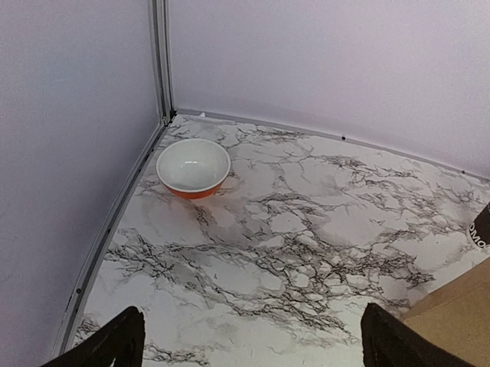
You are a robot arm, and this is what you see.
If the end effector travels 800 millimeters straight along where it's pointed, does it stop short of the orange bowl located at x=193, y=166? Answer: no
Quick one: lateral offset from the jaws to the orange bowl (millimetres)? Number only. Positive means left. Answer: 99
